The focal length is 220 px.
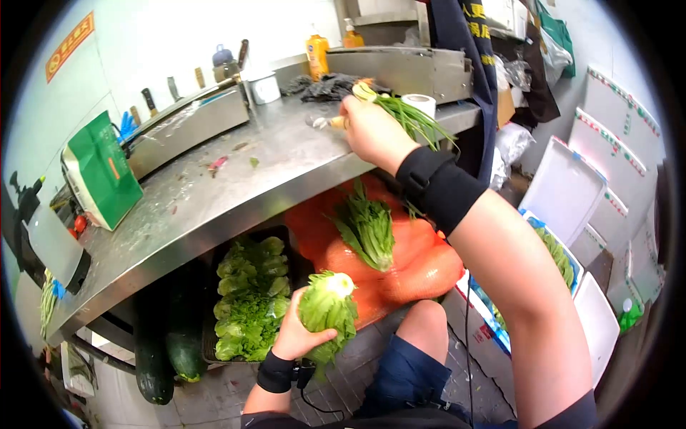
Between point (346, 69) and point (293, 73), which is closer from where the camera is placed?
point (346, 69)

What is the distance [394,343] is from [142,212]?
2.157ft

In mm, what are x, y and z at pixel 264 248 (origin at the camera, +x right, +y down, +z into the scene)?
(-305, 143, 901)

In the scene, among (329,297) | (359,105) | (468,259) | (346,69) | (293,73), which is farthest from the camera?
(293,73)

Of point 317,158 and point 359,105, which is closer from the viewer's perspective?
point 359,105

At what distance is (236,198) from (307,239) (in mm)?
524

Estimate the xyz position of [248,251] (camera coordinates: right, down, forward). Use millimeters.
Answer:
(-365, 151, 860)

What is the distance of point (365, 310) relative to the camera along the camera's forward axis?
61.1 cm

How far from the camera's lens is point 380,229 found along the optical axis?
56.0cm

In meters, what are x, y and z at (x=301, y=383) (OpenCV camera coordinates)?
(-0.071, 0.340, 0.344)

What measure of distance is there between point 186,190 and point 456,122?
0.593m

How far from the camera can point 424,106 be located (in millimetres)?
373

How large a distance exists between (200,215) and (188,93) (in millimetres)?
787

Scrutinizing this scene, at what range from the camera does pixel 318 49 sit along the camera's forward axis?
671 mm

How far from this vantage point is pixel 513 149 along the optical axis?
771 millimetres

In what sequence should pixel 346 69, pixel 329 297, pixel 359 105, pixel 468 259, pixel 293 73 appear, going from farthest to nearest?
pixel 293 73
pixel 346 69
pixel 329 297
pixel 359 105
pixel 468 259

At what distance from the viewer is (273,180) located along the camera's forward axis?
1.034 ft

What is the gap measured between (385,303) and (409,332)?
169 mm

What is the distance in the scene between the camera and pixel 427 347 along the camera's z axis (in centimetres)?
40.5

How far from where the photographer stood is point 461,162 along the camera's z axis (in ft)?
2.109

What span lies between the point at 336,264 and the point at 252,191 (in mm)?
363

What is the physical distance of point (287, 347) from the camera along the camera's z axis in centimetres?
32.3

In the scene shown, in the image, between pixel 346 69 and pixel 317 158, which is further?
pixel 346 69
